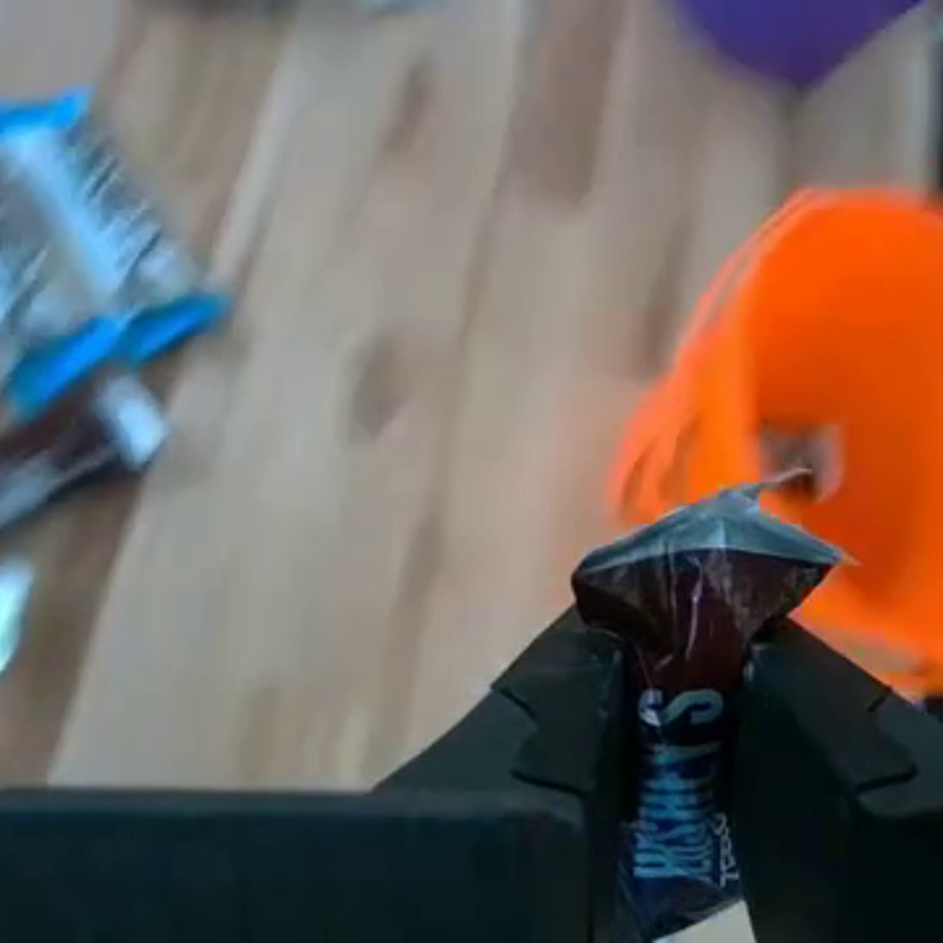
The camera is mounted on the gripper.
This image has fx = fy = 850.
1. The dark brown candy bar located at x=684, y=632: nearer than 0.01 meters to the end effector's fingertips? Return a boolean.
False
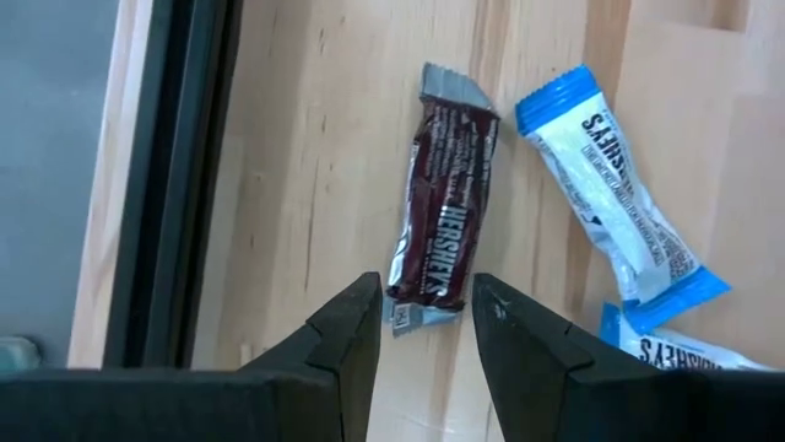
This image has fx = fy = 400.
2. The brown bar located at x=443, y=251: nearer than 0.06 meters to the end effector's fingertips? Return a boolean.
True
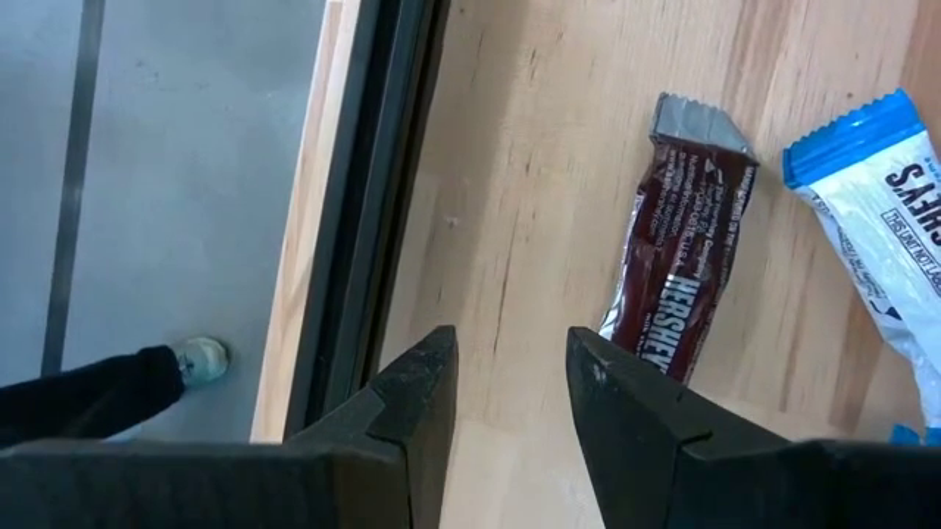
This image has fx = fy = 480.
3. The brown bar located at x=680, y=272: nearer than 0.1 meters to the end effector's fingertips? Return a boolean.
True
